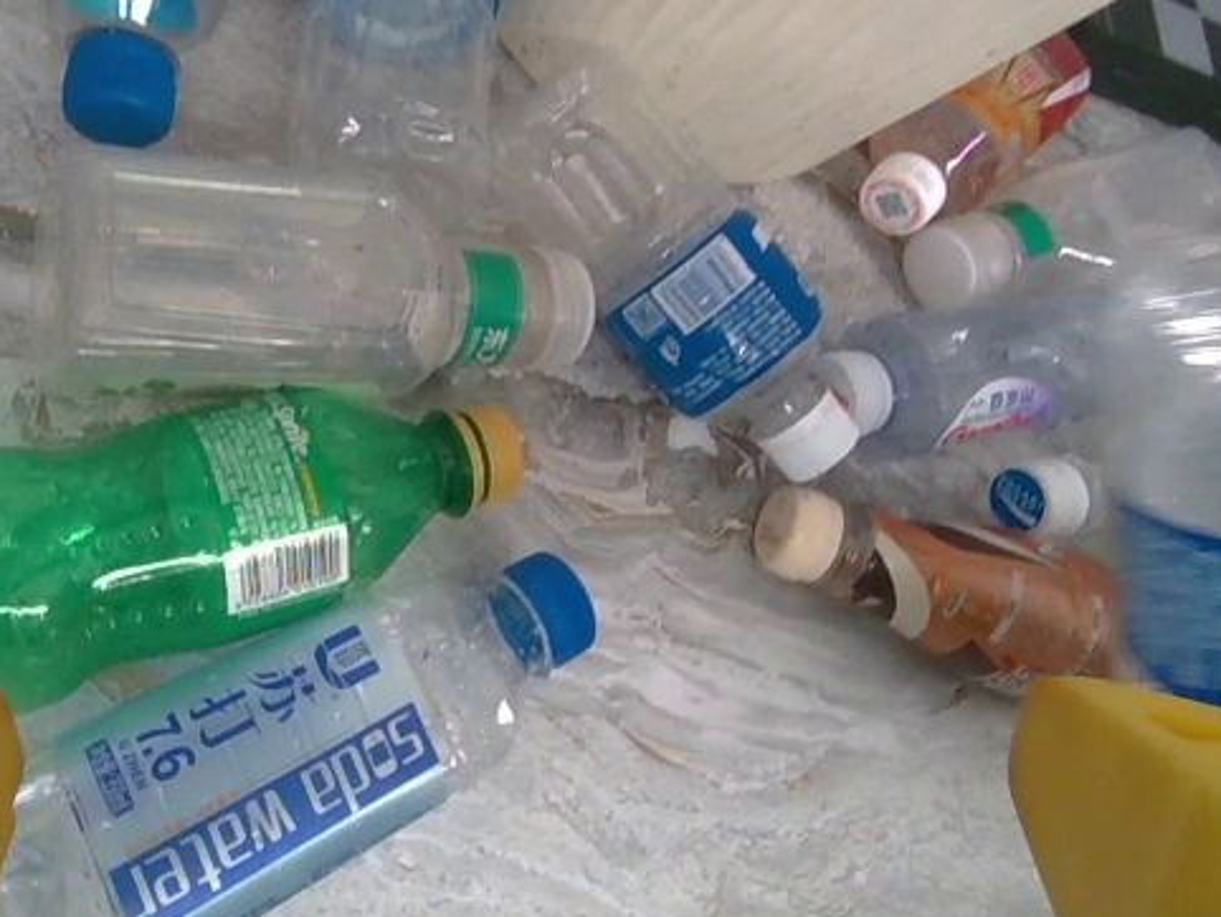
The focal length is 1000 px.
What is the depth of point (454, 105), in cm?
30.1
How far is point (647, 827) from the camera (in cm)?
31.7
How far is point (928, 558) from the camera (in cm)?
34.3
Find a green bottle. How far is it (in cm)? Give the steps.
Pixel: (193, 530)
Endpoints: (184, 414), (232, 642)
Apparent size = sqrt((232 - 184)^2 + (642 - 414)^2) = 233 px
Real size ≈ 5.7 cm
Distance from the camera = focal length * real size / apparent size = 1000 * 5.7 / 233 = 24.5 cm
